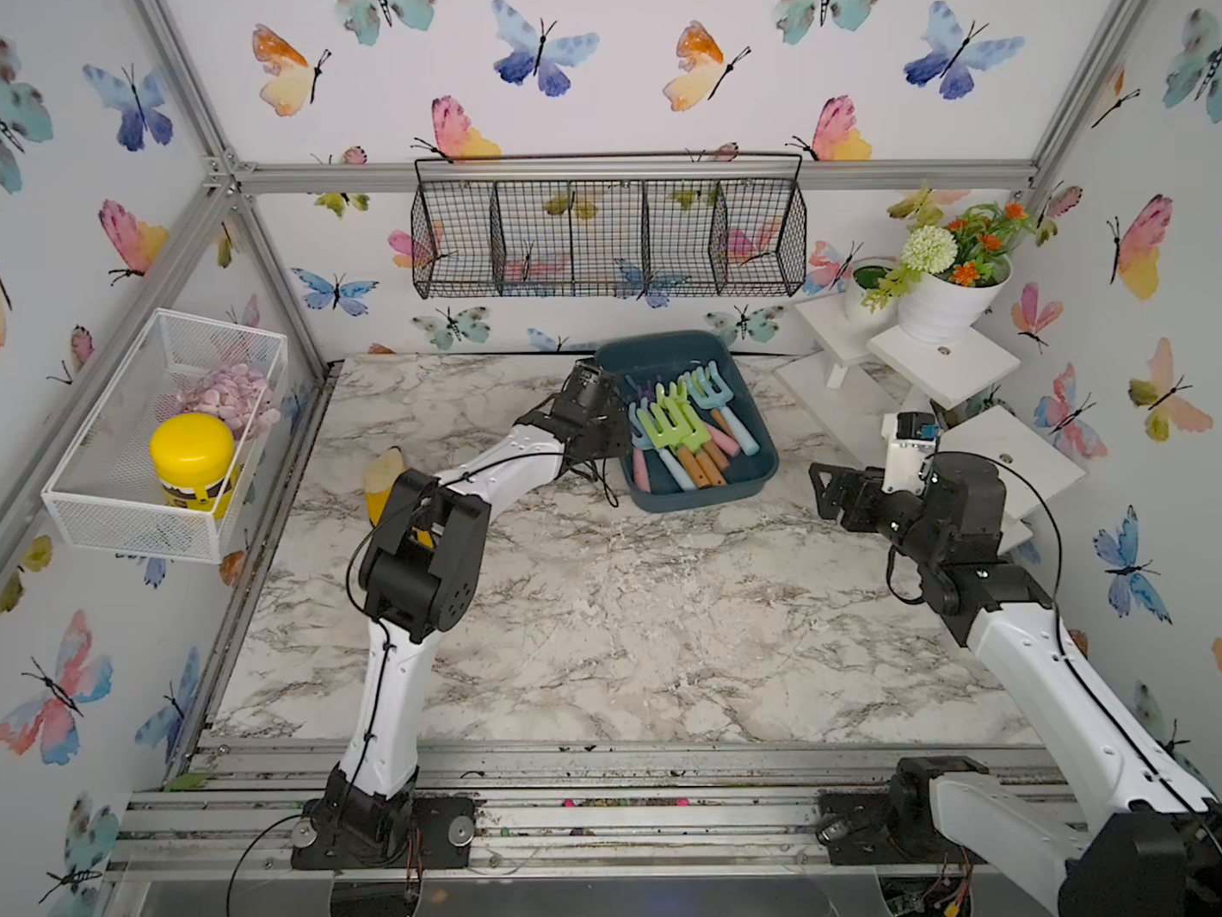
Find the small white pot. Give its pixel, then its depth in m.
(860, 275), 1.042 m
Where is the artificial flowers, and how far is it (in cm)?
(974, 249), 84.3 cm
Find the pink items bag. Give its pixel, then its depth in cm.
(240, 396), 70.5 cm
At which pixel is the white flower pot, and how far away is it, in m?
(941, 309), 0.894 m
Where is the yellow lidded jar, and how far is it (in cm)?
(193, 451), 64.5 cm
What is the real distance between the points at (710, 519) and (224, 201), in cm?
86.2
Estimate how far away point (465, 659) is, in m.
0.887
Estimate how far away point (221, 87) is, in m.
0.879
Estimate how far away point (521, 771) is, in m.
0.824
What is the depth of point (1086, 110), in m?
0.863
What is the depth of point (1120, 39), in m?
0.799
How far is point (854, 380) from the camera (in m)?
1.192
